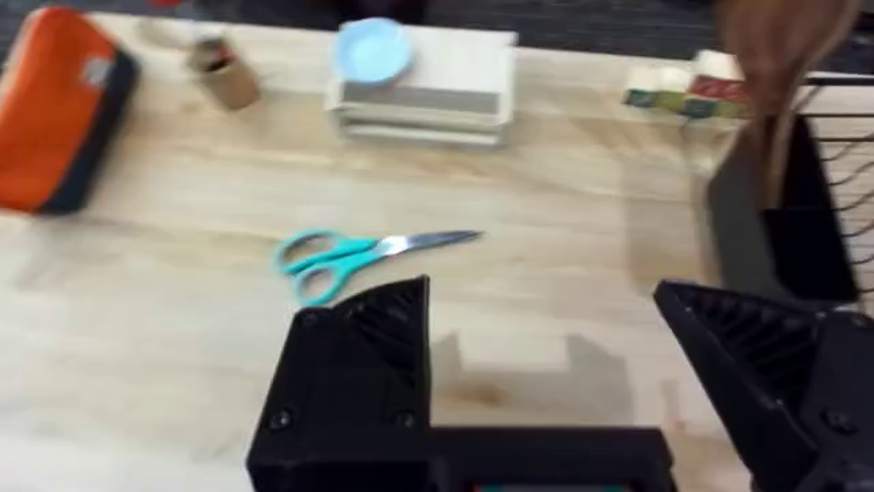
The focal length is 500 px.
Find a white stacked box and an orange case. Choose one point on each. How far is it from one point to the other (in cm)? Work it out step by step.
White stacked box: pixel (425, 88), depth ~ 50.9 cm
Orange case: pixel (62, 130), depth ~ 51.4 cm
Offset across the image ~ 37.8 cm
Depth offset = 51.4 - 50.9 = 0.5 cm
Total distance = sqrt(offset across the image**2 + depth offset**2) = sqrt(37.8**2 + 0.5**2) = 37.8 cm
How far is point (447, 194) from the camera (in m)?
0.527
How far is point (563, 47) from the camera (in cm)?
162.7
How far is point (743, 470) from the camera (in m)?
0.435
